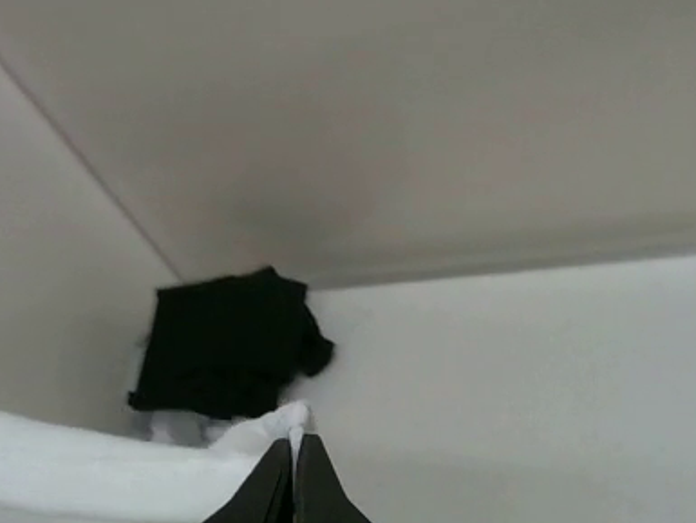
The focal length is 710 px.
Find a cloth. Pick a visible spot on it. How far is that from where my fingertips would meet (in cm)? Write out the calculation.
Where the fingertips would meet: at (297, 453), depth ≈ 14.9 cm
Cloth: at (232, 337), depth ≈ 83.0 cm
Forward = object depth - fingertip depth = 83.0 - 14.9 = 68.1 cm
Right of the fingertips ≈ -9.9 cm
Down from the fingertips ≈ -4.7 cm
Straight-line distance = √(forward² + right² + down²) = √(68.1² + (-9.9)² + (-4.7)²) = 69.0 cm
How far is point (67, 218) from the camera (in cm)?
94.7
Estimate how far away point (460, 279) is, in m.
0.816
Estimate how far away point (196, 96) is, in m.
0.790
